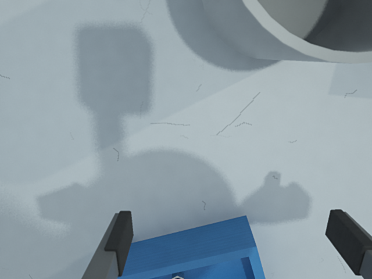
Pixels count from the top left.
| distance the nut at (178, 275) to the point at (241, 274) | 52 millimetres |
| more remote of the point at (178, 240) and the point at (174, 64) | the point at (178, 240) |
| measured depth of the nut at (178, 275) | 200 millimetres |
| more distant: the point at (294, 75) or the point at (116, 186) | the point at (116, 186) |
